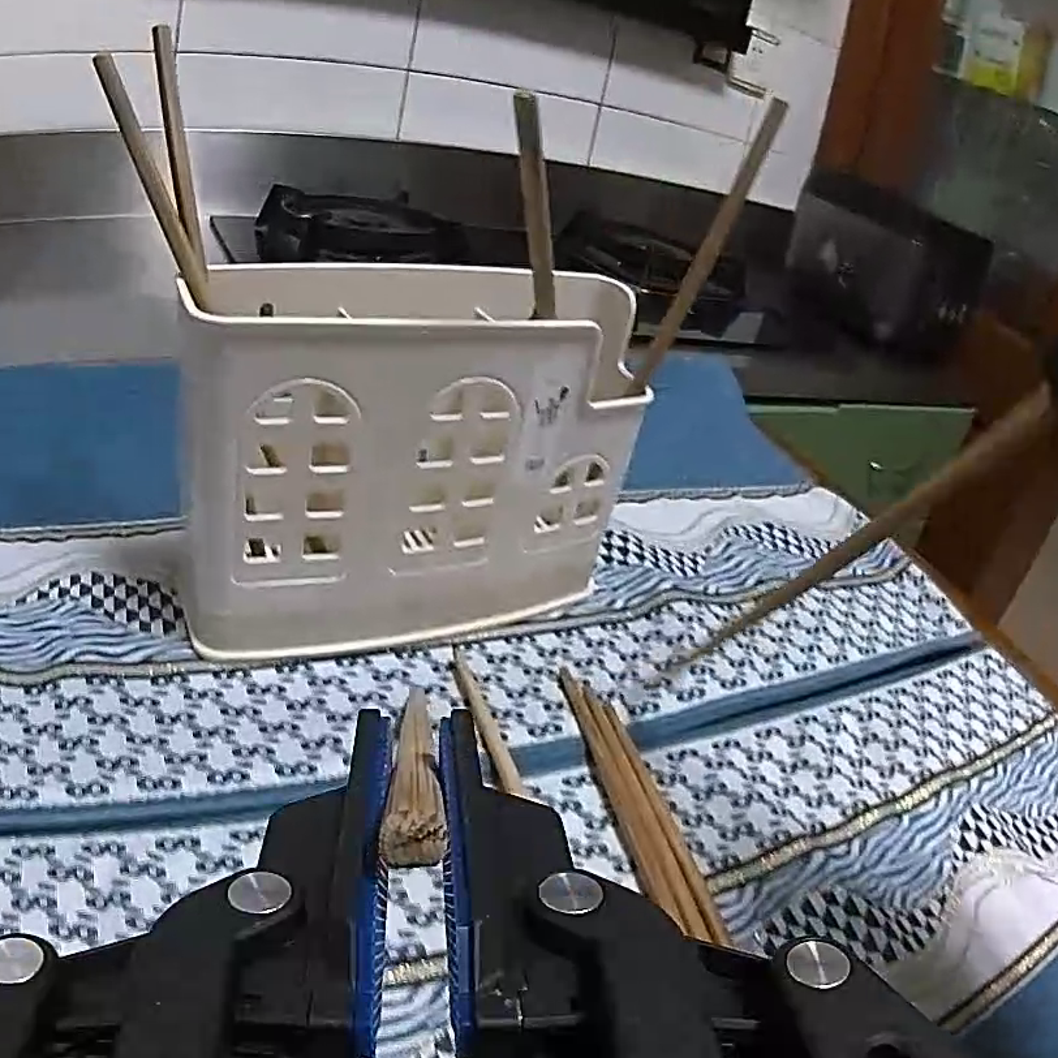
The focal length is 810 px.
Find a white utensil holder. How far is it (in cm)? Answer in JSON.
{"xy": [405, 461], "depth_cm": 28.9}
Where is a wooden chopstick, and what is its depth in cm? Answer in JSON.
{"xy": [151, 173], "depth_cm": 23.7}
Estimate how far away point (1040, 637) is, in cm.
135.2
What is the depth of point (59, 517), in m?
0.375
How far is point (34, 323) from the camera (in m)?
0.628
